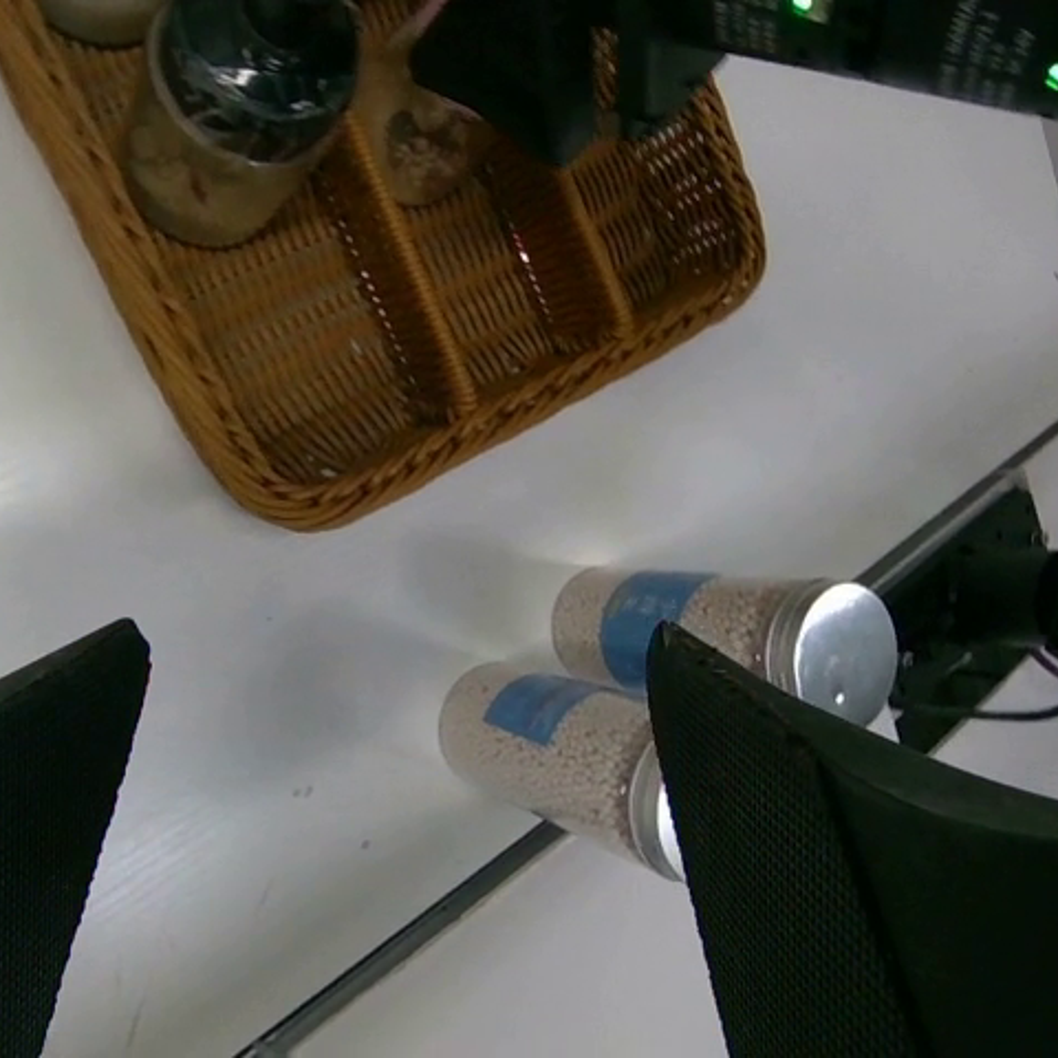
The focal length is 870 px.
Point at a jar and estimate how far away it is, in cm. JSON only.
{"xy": [818, 638], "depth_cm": 31.1}
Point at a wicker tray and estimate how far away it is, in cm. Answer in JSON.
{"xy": [349, 353], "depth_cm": 38.0}
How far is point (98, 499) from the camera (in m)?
0.338
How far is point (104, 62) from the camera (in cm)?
33.4
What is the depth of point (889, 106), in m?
0.559
